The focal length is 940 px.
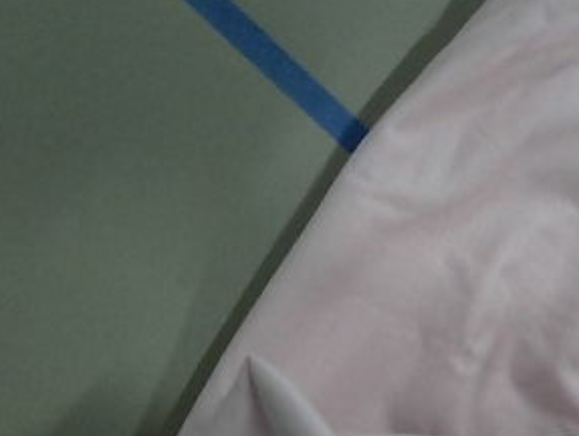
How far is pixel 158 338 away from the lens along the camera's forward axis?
0.879 feet

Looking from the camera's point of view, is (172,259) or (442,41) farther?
(442,41)

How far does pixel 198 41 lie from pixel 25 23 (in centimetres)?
4.9

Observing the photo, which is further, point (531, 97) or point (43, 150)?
point (531, 97)

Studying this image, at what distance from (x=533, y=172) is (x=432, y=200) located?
37 mm

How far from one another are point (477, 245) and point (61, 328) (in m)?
0.126

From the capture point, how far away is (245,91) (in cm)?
28.1

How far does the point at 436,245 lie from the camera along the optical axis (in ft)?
0.941

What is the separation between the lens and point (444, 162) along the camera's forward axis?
284 mm

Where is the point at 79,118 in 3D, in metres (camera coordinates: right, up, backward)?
(-0.059, 0.028, -0.269)

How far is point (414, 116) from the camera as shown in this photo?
10.92 inches

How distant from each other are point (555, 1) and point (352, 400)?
149 mm

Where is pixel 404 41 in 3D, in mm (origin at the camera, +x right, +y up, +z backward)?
(37, 56, -295)

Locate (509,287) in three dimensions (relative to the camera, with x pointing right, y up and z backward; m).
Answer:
(0.070, -0.022, -0.295)

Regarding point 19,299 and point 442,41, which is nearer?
point 19,299

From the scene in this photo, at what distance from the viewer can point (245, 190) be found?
0.278 meters

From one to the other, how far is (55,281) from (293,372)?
7.1cm

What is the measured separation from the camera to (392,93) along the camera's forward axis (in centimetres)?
29.0

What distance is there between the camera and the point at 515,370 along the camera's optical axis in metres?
0.293

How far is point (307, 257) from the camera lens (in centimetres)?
27.9

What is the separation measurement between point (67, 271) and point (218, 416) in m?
0.061
